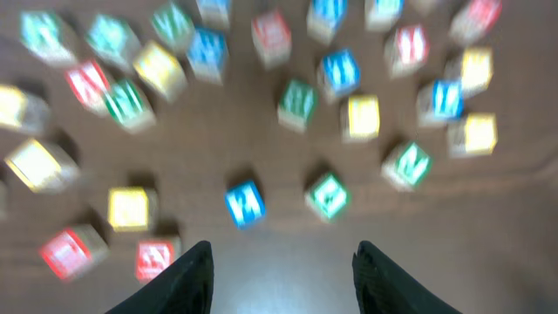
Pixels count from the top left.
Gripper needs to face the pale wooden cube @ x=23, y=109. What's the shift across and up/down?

226 mm to the left and 1 mm up to line up with the pale wooden cube @ x=23, y=109.

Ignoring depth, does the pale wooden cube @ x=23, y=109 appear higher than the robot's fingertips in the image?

Yes.

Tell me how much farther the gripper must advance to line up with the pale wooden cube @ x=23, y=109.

The pale wooden cube @ x=23, y=109: 169 mm.

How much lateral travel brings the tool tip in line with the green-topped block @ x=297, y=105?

Close to 16 mm to the right.

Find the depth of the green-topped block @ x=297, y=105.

264 mm from the camera.

